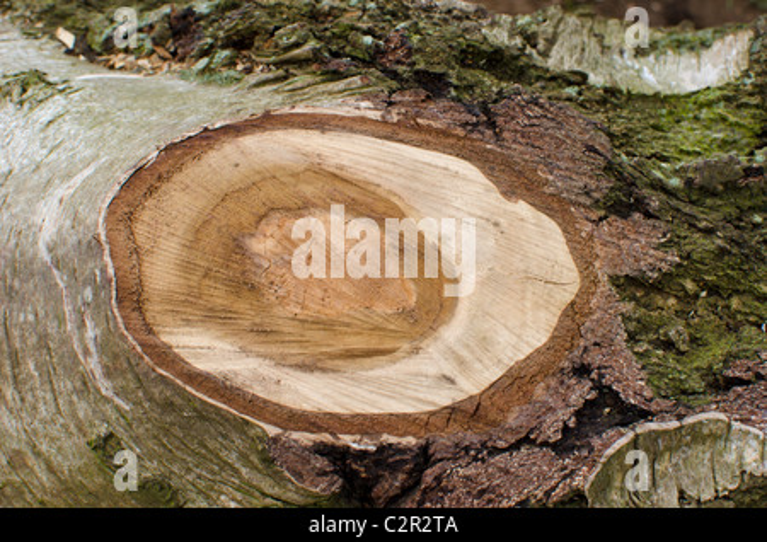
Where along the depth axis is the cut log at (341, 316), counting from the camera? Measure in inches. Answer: 13.3
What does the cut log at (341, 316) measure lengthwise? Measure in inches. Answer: 7.5
